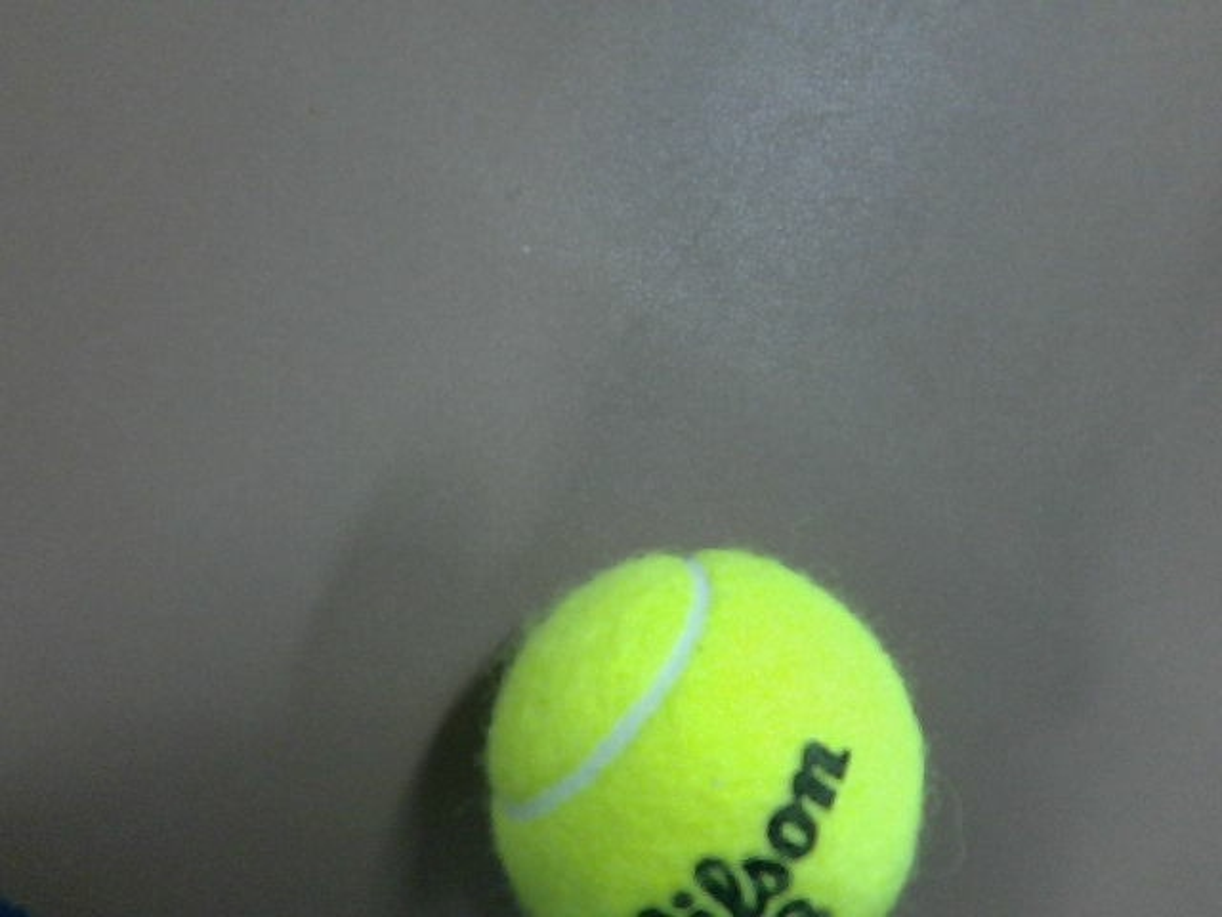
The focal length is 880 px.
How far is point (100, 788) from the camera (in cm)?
16.3
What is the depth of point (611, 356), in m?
0.177
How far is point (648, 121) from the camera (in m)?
0.180
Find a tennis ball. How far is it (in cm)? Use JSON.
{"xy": [707, 749], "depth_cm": 11.5}
